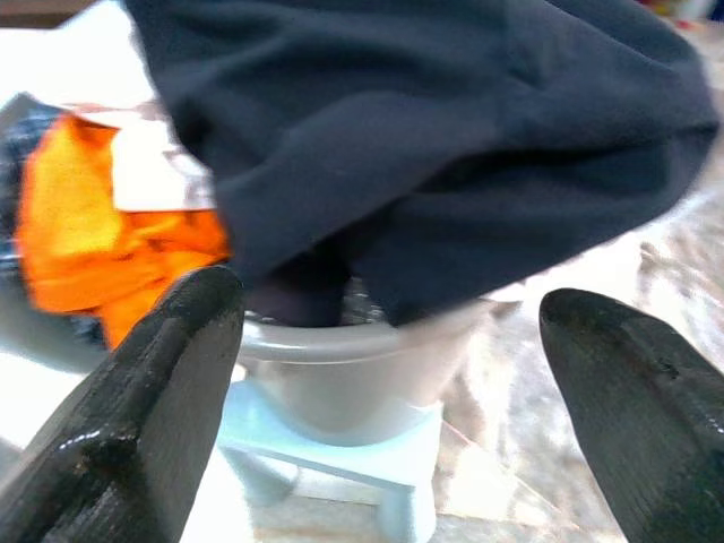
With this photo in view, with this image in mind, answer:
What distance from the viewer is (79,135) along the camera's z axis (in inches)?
10.53

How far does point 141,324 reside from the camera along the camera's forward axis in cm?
7.2

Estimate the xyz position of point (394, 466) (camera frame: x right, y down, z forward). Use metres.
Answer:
(0.030, 0.208, 0.487)

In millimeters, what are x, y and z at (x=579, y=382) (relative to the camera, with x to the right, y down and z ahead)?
(41, 21, 87)

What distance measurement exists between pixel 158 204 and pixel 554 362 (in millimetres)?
206

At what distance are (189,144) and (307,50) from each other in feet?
0.28

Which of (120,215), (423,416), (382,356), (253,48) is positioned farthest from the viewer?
(423,416)

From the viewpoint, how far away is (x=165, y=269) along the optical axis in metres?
0.24

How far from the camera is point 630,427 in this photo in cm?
7.1

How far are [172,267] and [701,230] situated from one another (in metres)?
1.22

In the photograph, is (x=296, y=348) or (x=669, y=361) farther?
(x=296, y=348)

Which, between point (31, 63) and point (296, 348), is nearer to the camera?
point (296, 348)

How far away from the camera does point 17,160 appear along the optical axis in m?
0.28

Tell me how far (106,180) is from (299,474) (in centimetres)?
60.6

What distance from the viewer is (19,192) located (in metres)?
0.27

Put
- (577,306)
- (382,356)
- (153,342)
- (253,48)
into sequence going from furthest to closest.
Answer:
(382,356) → (253,48) → (577,306) → (153,342)

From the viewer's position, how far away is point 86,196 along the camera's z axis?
0.25 meters

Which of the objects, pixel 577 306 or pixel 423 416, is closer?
pixel 577 306

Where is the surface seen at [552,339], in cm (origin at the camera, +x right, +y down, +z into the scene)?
(4.0, 1.5, 9.8)

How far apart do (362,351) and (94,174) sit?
0.18 meters

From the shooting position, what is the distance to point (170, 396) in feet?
0.21

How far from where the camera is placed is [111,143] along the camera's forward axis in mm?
269

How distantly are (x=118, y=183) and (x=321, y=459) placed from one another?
1.200ft
